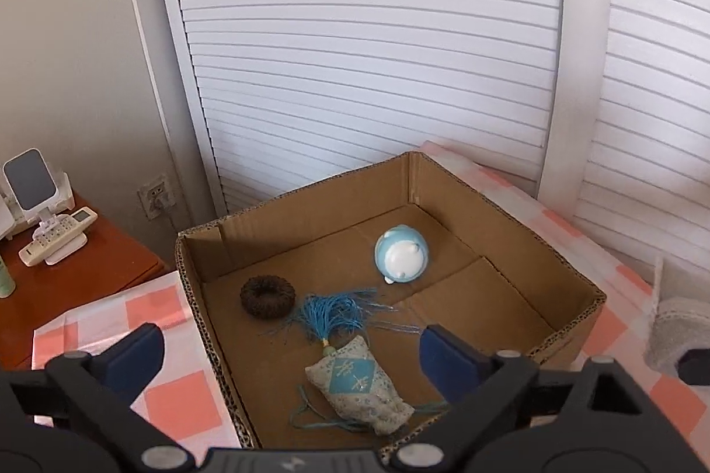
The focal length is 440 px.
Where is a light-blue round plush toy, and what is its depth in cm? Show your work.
Pixel: (403, 253)
Opposite edges: (388, 230), (415, 279)
Size in the image = sqrt((415 - 388)^2 + (279 - 230)^2) = 56 px
Physical size ≈ 4.7 cm
Distance from the camera = focal length * physical size / size in the image = 440 * 4.7 / 56 = 36.9 cm
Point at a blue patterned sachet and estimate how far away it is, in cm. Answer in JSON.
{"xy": [356, 386], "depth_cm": 27.0}
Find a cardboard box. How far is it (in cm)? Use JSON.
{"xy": [572, 302], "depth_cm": 27.3}
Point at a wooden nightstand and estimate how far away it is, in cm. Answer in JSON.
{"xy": [23, 308], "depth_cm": 50.4}
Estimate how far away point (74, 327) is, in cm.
39.1
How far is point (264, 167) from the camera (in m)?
0.90
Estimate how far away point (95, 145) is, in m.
0.85
